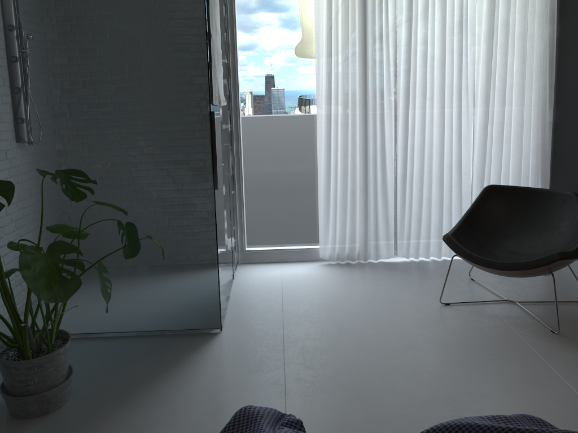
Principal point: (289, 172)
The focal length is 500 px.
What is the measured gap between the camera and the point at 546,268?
2714 mm

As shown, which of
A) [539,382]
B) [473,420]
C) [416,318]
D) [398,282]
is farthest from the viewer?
[398,282]

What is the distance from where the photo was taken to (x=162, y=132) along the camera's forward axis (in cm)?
271

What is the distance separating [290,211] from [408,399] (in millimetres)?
2065

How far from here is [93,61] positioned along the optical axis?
2646mm

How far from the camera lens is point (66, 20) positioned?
2612 millimetres

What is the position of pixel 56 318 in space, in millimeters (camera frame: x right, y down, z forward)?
(-1077, 679, 2312)

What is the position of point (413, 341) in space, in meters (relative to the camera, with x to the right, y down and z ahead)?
(0.68, 0.92, 2.71)

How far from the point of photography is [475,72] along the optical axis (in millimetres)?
3819

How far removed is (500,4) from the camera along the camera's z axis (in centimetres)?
379

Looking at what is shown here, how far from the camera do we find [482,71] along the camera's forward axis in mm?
3849

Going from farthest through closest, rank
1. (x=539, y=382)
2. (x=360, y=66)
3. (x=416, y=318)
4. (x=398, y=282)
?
(x=360, y=66) → (x=398, y=282) → (x=416, y=318) → (x=539, y=382)

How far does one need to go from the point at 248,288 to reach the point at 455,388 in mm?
1652

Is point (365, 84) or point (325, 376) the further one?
point (365, 84)

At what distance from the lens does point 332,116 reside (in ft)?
12.7

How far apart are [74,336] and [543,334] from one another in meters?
2.64

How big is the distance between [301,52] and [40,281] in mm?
2710

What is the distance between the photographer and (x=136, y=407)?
220 cm

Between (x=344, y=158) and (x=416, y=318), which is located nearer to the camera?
(x=416, y=318)

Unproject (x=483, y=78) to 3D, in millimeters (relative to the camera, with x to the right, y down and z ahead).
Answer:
(1500, -721, 3846)

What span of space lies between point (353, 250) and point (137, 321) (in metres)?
1.80

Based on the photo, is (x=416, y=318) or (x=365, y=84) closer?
(x=416, y=318)

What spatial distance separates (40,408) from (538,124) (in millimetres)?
3725
